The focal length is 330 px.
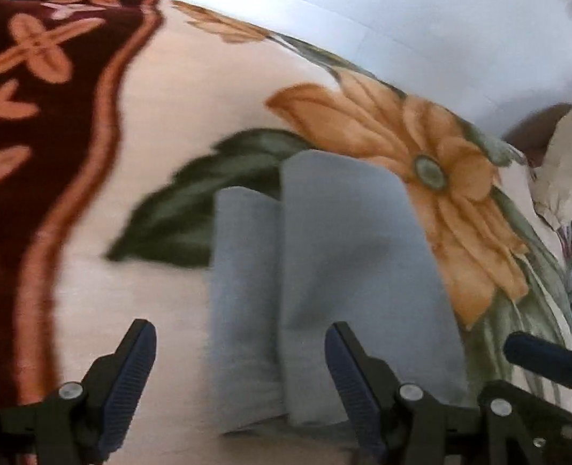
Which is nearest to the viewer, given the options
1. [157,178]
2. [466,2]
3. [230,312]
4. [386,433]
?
[386,433]

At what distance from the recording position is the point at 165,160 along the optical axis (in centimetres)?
27.0

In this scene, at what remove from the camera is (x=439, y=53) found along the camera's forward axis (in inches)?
24.77

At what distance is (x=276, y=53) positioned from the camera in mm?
443

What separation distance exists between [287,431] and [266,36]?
1.817ft

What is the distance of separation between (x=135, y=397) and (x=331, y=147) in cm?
35.5

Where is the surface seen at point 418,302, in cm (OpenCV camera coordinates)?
(8.3, 4.2, 19.0)

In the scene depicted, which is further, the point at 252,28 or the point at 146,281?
the point at 252,28

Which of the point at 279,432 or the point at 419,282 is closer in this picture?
the point at 279,432

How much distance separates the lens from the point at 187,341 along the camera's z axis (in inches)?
7.21

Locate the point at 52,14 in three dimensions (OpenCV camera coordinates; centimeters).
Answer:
(-31.2, -31.6, 29.7)

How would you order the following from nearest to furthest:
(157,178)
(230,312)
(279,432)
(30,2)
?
(279,432), (230,312), (157,178), (30,2)

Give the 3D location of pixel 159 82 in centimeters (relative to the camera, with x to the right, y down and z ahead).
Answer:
(-13.5, -16.8, 31.8)

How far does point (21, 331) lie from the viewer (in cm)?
13.9

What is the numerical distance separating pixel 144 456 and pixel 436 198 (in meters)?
0.451

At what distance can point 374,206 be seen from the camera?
222 mm

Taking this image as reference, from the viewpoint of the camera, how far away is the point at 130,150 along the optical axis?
259 mm

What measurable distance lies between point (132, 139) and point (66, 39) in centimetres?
20.5

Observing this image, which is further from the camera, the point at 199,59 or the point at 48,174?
the point at 199,59

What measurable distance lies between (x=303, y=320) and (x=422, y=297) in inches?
3.11

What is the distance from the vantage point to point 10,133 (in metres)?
0.211

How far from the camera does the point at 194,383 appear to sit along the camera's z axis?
0.168m

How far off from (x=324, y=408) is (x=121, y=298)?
13.5 centimetres
